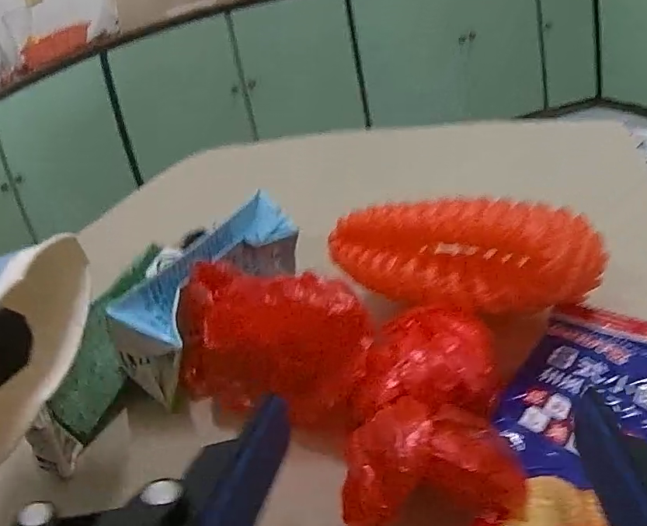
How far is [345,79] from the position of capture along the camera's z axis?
1668mm

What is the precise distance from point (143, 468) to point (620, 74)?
2.55 meters

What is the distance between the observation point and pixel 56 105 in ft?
4.38

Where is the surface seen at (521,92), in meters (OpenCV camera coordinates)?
(0.867, -0.789, 1.933)

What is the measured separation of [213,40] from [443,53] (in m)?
0.90

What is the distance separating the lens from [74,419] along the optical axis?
199mm

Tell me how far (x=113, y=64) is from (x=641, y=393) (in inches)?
64.31

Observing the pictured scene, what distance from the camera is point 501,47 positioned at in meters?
1.80

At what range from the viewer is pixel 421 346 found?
0.15 m

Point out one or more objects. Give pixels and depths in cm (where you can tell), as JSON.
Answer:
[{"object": "crumpled red plastic bag", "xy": [423, 440], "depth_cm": 11.8}, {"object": "flattened milk carton", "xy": [159, 315], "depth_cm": 20.1}, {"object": "orange foam net", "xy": [470, 245]}]

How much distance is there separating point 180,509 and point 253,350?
4.08 inches

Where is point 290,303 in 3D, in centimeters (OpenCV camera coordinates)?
(-1.2, 1.4, 16.8)

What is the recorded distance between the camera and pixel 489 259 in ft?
0.51

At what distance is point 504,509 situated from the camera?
0.375ft

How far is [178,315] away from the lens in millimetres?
202

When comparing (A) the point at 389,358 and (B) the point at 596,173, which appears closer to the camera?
(A) the point at 389,358

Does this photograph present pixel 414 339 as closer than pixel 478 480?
No

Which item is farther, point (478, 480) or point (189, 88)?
point (189, 88)
